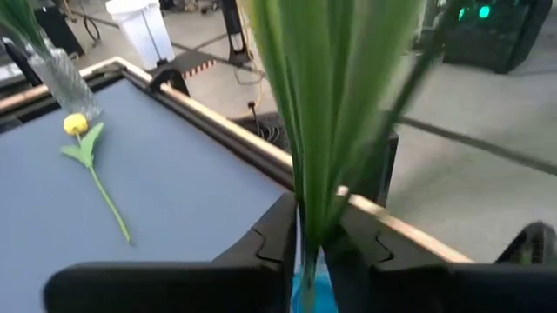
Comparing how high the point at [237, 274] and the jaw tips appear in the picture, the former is lower.
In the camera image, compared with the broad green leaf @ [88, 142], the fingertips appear lower.
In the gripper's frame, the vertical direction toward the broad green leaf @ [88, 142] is down.
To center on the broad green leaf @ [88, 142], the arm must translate left.
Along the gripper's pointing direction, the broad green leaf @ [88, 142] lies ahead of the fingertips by 31.4 cm.
